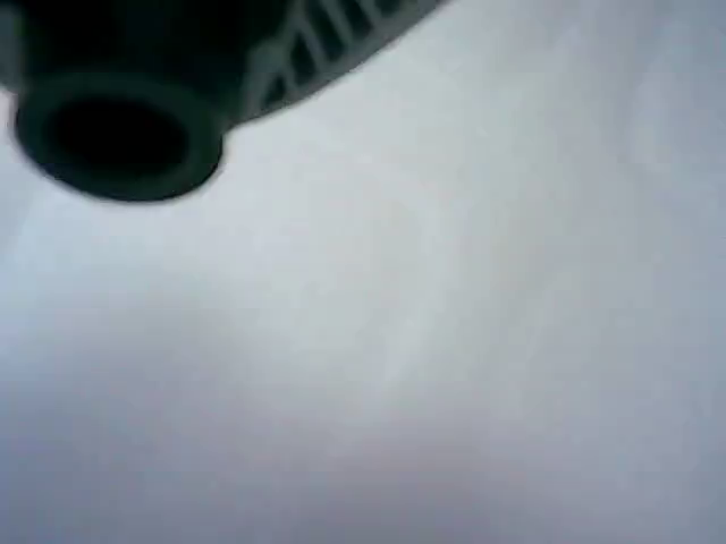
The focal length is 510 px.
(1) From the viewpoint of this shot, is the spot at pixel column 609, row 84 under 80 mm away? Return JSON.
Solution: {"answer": false}
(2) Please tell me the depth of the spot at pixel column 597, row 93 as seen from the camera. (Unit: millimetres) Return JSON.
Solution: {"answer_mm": 154}
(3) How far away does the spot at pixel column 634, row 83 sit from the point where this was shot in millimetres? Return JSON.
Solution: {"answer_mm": 153}
